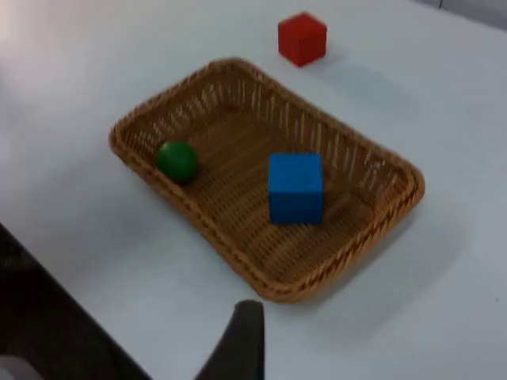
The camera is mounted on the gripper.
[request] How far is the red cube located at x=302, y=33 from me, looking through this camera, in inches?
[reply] Depth: 25.1 in.
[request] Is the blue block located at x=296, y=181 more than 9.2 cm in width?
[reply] No.
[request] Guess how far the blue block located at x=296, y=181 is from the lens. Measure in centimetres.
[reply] Approximately 44.0 cm.
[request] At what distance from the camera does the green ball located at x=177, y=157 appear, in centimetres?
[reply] Its depth is about 49.4 cm.
